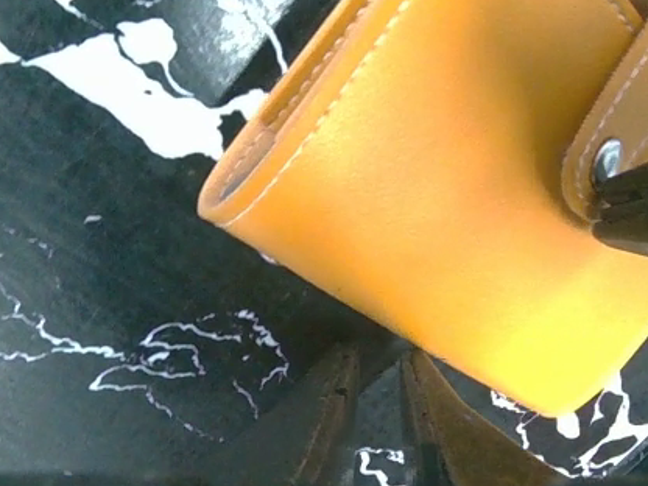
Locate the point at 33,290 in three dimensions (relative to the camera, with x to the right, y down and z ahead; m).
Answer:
(-0.050, 0.008, 0.121)

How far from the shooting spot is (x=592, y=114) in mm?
120

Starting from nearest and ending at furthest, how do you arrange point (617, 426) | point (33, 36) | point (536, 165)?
point (33, 36), point (536, 165), point (617, 426)

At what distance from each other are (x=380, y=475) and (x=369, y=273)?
0.233 feet

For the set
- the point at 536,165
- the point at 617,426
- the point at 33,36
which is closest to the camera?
the point at 33,36

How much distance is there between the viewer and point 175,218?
0.405 feet

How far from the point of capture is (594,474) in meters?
0.204

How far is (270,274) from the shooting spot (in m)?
0.135

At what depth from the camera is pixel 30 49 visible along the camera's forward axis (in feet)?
0.345

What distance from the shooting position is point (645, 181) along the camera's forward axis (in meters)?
0.107

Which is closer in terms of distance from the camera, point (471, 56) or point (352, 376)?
point (471, 56)

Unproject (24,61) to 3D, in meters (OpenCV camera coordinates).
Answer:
(-0.044, -0.027, 0.106)

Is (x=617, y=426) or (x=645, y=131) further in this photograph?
(x=617, y=426)

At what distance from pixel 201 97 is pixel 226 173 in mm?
13

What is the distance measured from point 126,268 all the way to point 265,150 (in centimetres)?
3.4

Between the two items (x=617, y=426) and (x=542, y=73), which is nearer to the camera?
(x=542, y=73)

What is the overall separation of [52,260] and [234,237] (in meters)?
0.031

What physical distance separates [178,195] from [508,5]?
0.065 meters

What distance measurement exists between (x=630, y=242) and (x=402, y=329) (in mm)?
47

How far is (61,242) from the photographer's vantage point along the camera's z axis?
0.390 ft

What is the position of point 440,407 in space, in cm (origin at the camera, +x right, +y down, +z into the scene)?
(1.8, 2.5, 10.2)

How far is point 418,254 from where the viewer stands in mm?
126

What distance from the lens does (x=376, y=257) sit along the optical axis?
12.4cm
